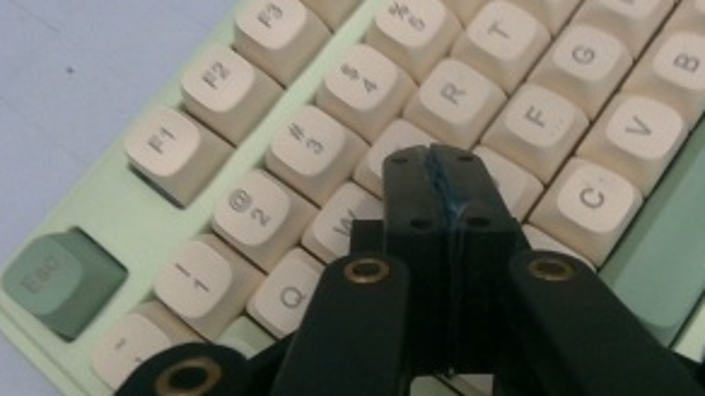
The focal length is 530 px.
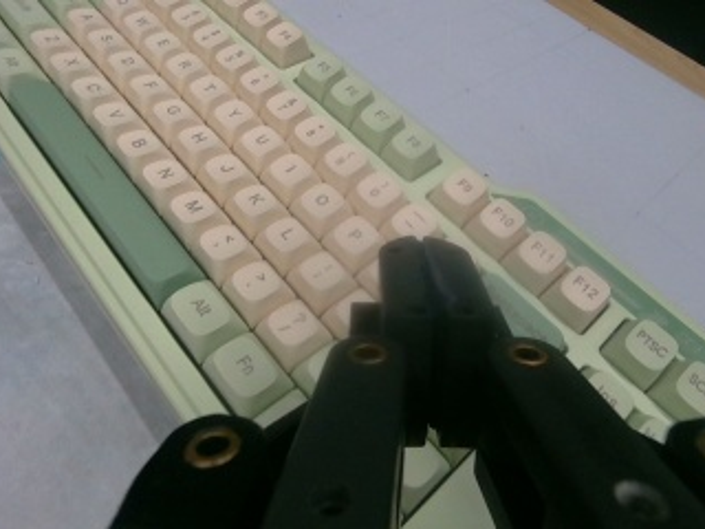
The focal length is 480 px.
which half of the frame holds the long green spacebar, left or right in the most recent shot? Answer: left
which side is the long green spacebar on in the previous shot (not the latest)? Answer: right
